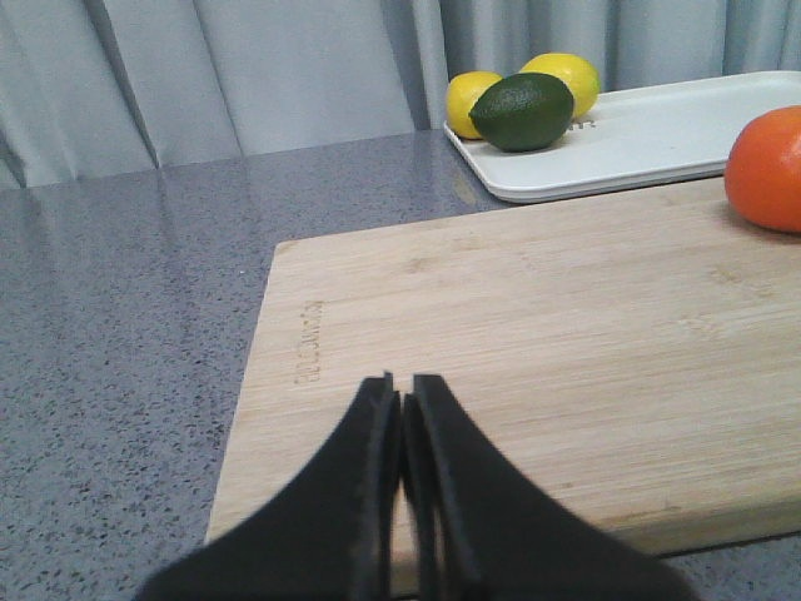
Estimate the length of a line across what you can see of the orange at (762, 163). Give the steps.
True span: about 5.4 cm
Edges: (762, 115), (762, 226)
Apparent span = 226 - 115 = 111 px
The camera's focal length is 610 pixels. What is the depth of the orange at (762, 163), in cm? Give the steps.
Distance from the camera = focal length * true span / apparent span = 610 * 5.4 / 111 = 29.7 cm
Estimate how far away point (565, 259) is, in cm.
30.6
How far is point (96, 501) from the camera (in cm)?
21.7
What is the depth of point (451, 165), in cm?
53.9
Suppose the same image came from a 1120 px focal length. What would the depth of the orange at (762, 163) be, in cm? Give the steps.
Distance from the camera = focal length * true span / apparent span = 1120 * 5.4 / 111 = 54.5 cm
